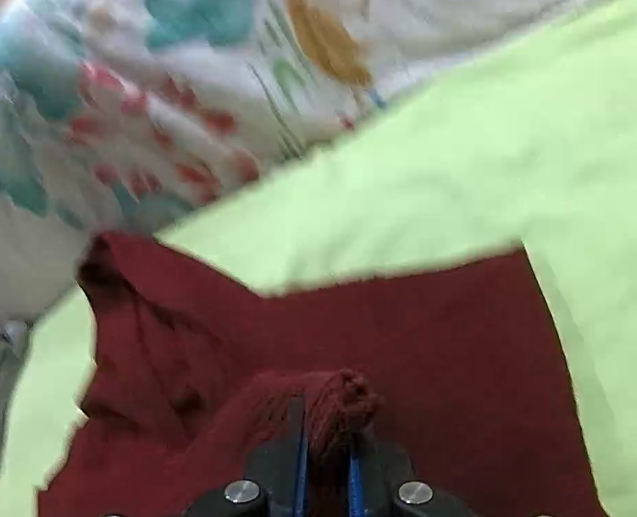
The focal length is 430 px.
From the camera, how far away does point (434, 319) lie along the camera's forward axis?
0.224 meters

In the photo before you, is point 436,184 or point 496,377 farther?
point 436,184

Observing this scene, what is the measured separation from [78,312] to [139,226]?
0.149 m

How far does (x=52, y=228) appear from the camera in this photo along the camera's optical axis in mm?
488

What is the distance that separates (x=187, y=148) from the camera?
0.438m

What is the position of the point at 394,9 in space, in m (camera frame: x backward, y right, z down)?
(-0.366, 0.073, -0.249)

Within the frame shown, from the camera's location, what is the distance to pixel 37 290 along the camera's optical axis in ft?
1.813

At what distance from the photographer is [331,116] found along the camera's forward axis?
416 mm

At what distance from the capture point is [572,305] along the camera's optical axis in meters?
0.187

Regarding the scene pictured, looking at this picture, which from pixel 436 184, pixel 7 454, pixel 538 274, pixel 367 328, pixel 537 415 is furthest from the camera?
pixel 7 454

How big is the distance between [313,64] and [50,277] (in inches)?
18.35

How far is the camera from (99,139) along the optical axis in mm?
420

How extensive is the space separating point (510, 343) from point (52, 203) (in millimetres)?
526

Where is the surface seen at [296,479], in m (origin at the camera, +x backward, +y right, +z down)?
(-0.083, -0.005, 0.047)

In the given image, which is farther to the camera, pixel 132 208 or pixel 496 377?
pixel 132 208

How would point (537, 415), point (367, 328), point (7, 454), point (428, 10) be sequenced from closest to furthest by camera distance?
1. point (537, 415)
2. point (367, 328)
3. point (428, 10)
4. point (7, 454)

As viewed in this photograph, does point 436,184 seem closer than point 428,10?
Yes

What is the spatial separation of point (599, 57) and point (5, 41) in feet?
1.976

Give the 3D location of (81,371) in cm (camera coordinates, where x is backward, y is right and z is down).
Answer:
(-43.0, -27.9, 12.6)

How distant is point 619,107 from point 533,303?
181mm

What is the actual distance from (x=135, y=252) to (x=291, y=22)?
0.910ft

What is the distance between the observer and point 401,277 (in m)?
0.258

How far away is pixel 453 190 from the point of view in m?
0.279
